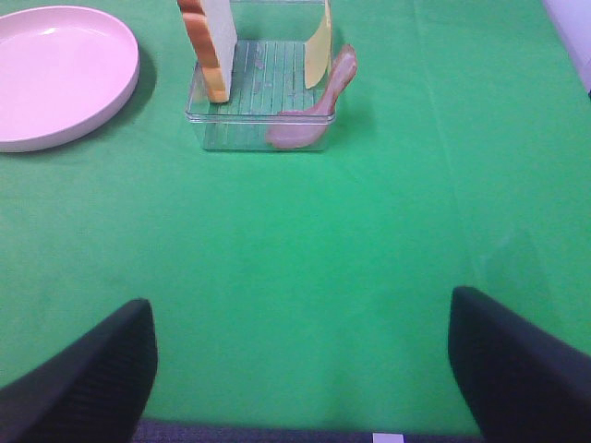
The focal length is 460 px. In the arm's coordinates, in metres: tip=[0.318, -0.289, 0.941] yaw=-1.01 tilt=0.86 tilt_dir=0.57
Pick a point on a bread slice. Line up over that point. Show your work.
Bread slice: pixel (208, 18)
Where the gripper would land: (290, 405)
Gap right in the picture ≈ -0.072 m
Gap up in the picture ≈ 0.303 m
Picture right, in the arm's axes = (cos(yaw), sin(yaw)) = (cos(-1.01), sin(-1.01)) = (0.532, -0.847)
Picture up, in the arm's axes = (-sin(yaw), cos(yaw)) = (0.847, 0.532)
Move = gap right × picture right + gap up × picture up = -0.072 × (0.532, -0.847) + 0.303 × (0.847, 0.532) = (0.218, 0.222) m
New position = tip + move = (0.318, -0.289) + (0.218, 0.222) = (0.536, -0.067) m
Length of the move = √(0.218² + 0.222²) = 0.311 m
Lined up already (within 0.02 m)? 0.311 ≥ 0.02, so no
